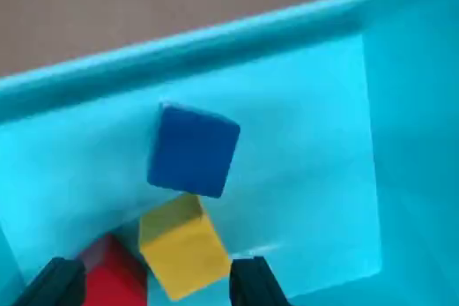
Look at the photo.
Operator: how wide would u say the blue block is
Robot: 49 millimeters
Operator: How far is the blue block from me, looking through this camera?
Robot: 209 millimeters
